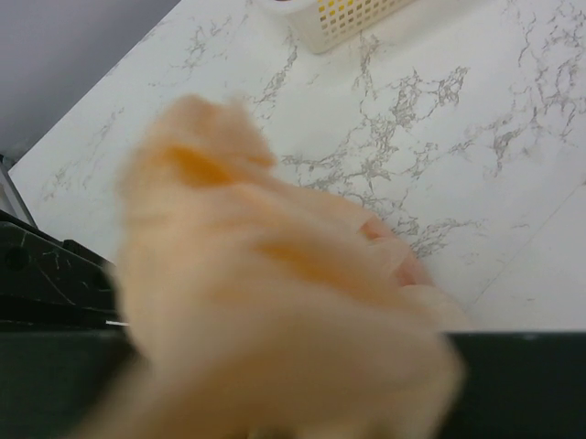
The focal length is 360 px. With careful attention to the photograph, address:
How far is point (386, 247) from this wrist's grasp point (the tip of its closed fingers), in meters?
0.189

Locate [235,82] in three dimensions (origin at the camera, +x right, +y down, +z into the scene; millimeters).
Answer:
(-72, -179, 463)

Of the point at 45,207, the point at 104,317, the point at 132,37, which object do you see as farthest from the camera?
the point at 132,37

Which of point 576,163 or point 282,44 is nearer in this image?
point 576,163

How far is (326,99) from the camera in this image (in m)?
0.410

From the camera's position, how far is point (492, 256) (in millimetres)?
303

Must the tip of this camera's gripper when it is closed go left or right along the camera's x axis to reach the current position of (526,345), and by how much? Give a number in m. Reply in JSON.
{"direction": "right", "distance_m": 0.024}

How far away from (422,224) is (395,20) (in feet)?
0.842

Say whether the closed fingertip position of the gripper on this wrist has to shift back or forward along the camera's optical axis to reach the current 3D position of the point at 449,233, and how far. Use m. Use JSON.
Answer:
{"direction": "forward", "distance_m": 0.171}

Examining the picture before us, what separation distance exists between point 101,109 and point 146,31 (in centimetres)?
18.7

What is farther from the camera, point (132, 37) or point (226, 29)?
point (132, 37)

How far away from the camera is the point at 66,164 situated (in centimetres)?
51.0

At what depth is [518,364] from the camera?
0.032m

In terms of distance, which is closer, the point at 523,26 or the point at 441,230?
the point at 441,230

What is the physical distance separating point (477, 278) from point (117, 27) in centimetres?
64.6

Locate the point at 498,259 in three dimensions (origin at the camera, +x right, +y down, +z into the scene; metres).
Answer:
(0.176, 0.033, 0.301)

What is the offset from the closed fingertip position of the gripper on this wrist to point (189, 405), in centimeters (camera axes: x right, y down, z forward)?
(-1.5, 1.0, -9.0)

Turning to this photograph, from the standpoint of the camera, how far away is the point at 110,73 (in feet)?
1.803

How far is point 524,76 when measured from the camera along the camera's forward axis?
34.9 centimetres

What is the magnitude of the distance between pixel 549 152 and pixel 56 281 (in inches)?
14.87

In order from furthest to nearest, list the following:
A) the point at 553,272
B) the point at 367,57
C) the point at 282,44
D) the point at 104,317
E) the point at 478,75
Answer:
the point at 282,44 → the point at 367,57 → the point at 478,75 → the point at 553,272 → the point at 104,317

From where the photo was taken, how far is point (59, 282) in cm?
12.4

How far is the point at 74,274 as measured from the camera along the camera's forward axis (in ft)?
0.425

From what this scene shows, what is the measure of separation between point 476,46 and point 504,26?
0.035 metres

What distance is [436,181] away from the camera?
0.340 meters

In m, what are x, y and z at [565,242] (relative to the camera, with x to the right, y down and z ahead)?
(0.225, 0.018, 0.290)

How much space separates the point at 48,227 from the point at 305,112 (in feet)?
1.230
